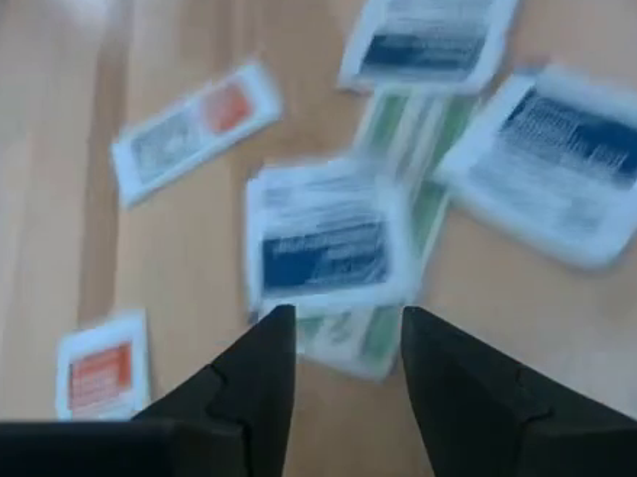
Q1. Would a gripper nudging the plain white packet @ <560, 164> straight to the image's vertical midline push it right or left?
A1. Left

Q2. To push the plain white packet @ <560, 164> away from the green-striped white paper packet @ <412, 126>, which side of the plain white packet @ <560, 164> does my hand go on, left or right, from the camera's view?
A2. Left

